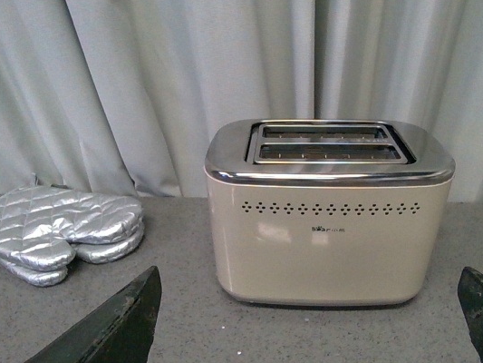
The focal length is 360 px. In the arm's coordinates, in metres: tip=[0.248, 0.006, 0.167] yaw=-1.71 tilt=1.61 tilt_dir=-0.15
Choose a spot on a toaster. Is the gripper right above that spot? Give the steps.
Toaster: pixel (332, 237)
Where the gripper would land: below the image
Offset right in the image: about 0.045 m
Offset up in the image: about 0.217 m
Image right, in the arm's axes = (cos(yaw), sin(yaw)) = (cos(-1.71), sin(-1.71)) = (-0.139, -0.990)
Image up, in the arm's axes = (-sin(yaw), cos(yaw)) = (0.990, -0.139)
Move = offset right * image right + offset up * image up = 0.045 * (-0.139, -0.990) + 0.217 * (0.990, -0.139) = (0.209, -0.075) m
Goal = tip + move = (0.248, 0.006) + (0.209, -0.075) = (0.457, -0.069) m
Length of the move = sqrt(0.209^2 + (-0.075)^2) = 0.222 m
Lined up (within 0.02 m)? 0.222 >= 0.02, so no
